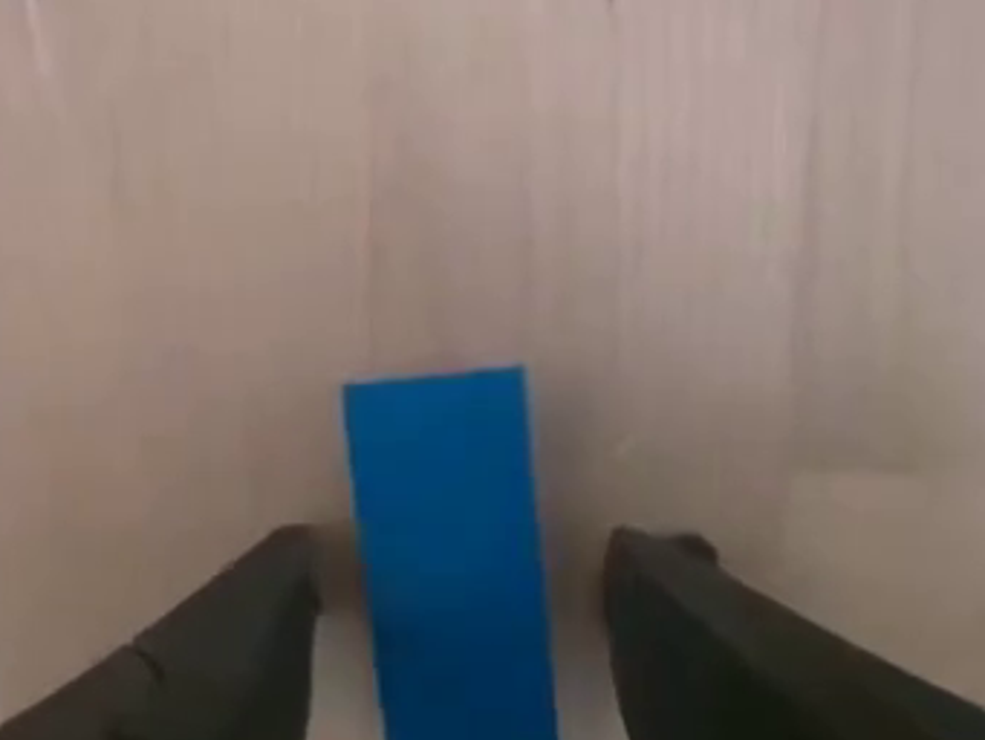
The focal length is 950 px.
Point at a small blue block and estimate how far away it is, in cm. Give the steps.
Position in the image: (440, 443)
Opposite edges: (366, 590), (542, 574)
Apparent span = √((542 - 366)² + (590 - 574)²) = 177 px
Physical span ≈ 1.7 cm
Depth = focal length · physical span / apparent span = 950 · 1.7 / 177 = 9.1 cm
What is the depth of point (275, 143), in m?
0.09
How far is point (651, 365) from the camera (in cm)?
9.2
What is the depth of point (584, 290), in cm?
9.1
